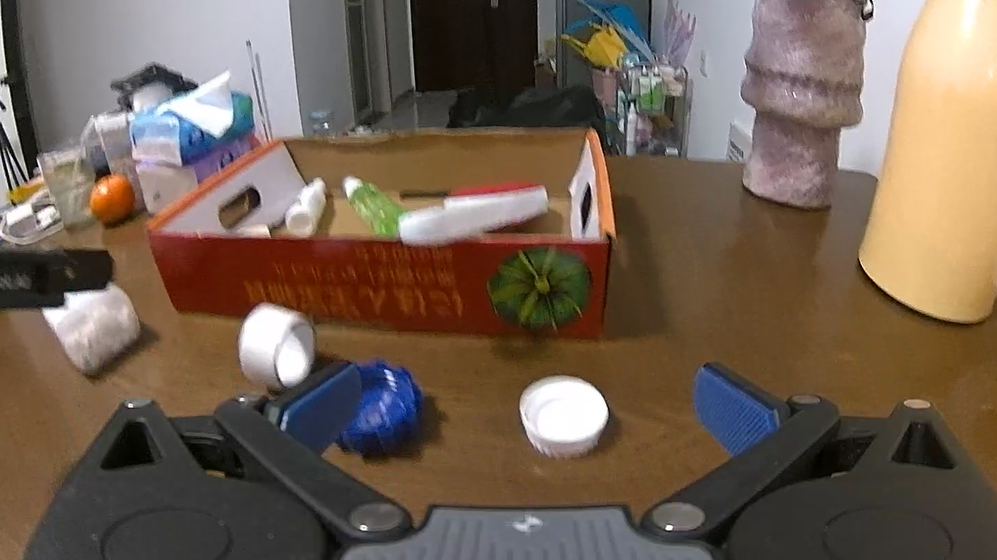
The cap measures 4.3 cm across.
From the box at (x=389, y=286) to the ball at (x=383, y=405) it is 8.2 cm.
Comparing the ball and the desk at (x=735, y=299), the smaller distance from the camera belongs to the ball.
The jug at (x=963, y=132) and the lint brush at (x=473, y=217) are 33.9 cm apart.
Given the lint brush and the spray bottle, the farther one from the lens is the spray bottle.
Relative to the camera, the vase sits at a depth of 43.1 cm.
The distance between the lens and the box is 29.9 cm.
